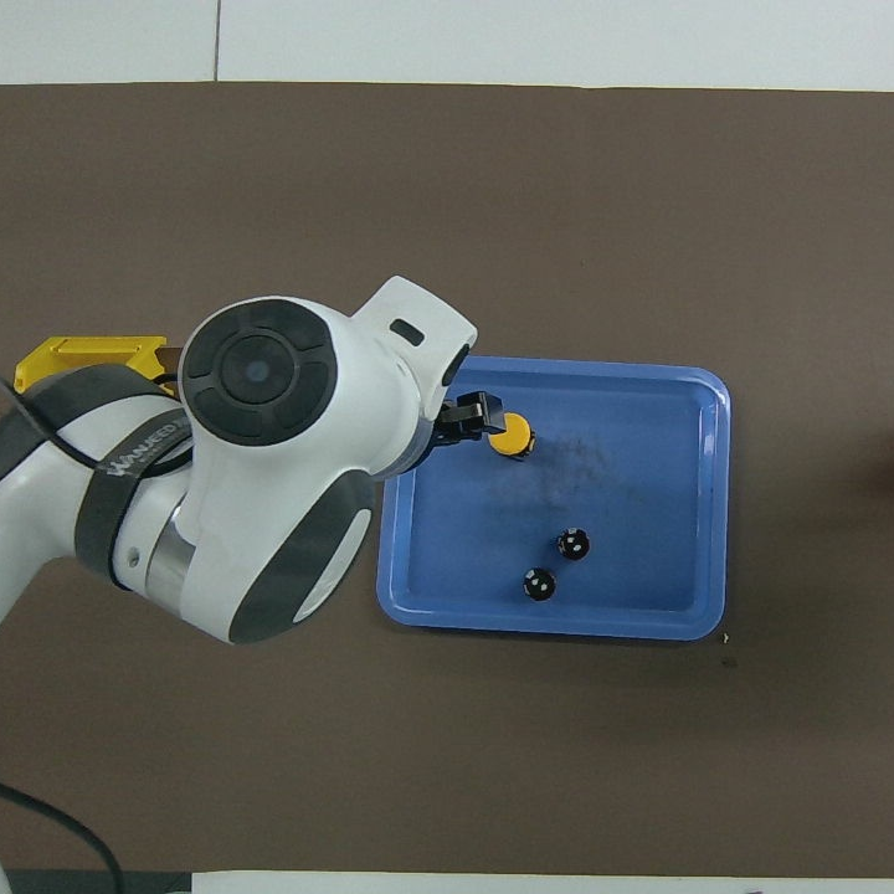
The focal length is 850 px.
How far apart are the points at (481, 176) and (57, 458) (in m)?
0.578
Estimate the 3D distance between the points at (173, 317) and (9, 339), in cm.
16.9
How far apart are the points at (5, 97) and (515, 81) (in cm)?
54.1
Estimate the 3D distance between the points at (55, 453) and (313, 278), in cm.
50.3
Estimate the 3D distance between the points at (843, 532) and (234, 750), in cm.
63.1
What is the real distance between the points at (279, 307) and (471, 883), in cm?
64.0
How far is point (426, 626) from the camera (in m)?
0.830
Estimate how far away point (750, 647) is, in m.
0.838
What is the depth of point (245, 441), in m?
0.378
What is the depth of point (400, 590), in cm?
82.2
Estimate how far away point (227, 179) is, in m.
0.884
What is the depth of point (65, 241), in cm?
88.2
